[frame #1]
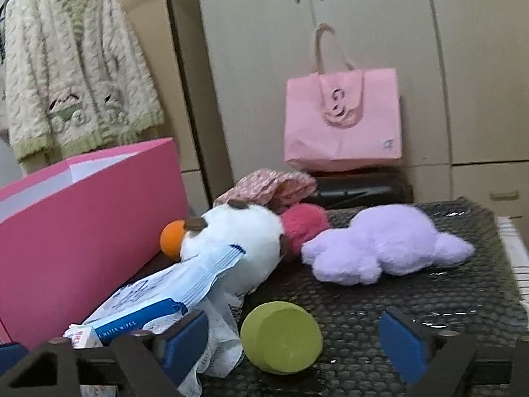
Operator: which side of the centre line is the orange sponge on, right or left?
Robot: left
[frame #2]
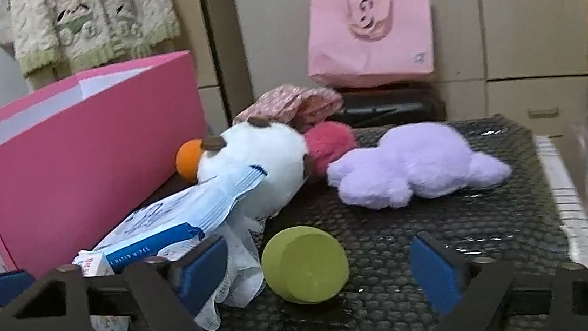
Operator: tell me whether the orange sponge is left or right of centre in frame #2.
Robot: left
